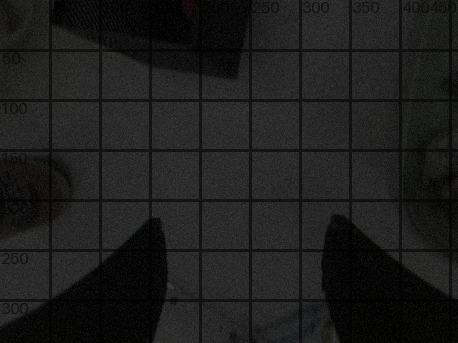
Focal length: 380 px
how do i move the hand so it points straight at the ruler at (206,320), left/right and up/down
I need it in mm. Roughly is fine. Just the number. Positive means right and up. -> [-25, -160]
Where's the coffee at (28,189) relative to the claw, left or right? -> left
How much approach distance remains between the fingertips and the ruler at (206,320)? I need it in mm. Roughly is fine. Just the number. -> 105
